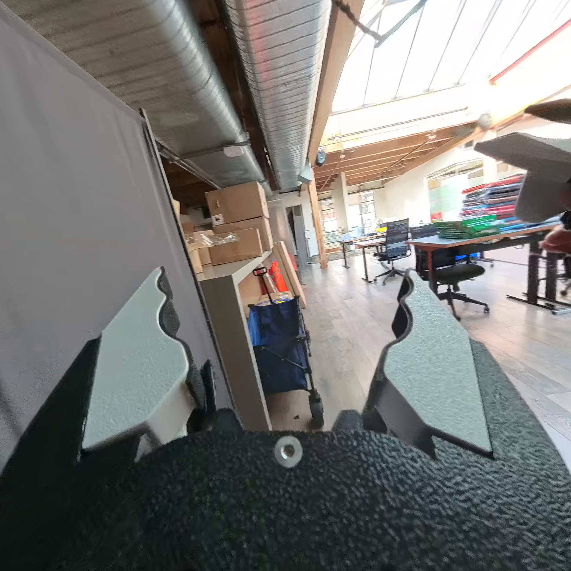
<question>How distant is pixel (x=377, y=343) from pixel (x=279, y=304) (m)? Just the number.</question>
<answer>1.07</answer>
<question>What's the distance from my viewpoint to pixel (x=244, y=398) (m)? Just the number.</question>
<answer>1.38</answer>
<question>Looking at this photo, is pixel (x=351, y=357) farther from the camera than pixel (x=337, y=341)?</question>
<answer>Nope</answer>
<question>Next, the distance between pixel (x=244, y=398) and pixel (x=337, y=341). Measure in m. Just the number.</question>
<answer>1.49</answer>
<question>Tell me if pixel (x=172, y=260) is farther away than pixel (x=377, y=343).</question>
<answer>Nope</answer>
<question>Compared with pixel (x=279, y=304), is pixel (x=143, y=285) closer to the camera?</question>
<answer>Yep</answer>
